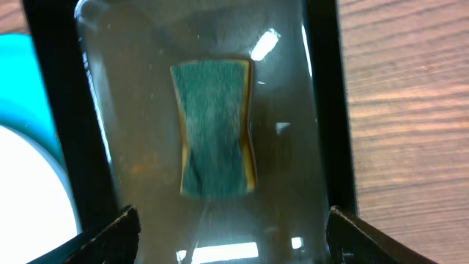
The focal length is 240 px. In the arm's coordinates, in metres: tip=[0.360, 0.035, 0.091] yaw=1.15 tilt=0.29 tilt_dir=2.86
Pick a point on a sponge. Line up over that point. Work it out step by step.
Sponge: at (212, 89)
Spot straight below the gripper: (236, 168)
Error right in the picture ≈ -0.017 m
Error up in the picture ≈ 0.053 m
Picture right, in the arm's axes = (cos(yaw), sin(yaw)) = (cos(1.15), sin(1.15)) = (0.408, 0.913)
Picture up, in the arm's axes = (-sin(yaw), cos(yaw)) = (-0.913, 0.408)
Move = error right × picture right + error up × picture up = -0.017 × (0.408, 0.913) + 0.053 × (-0.913, 0.408) = (-0.055, 0.006) m
Target = tip + move = (0.360, 0.035) + (-0.055, 0.006) = (0.305, 0.041) m
Distance to move = √((-0.055)² + 0.006²) = 0.055 m
Already lined up (within 0.02 m)? 0.055 ≥ 0.02, so no
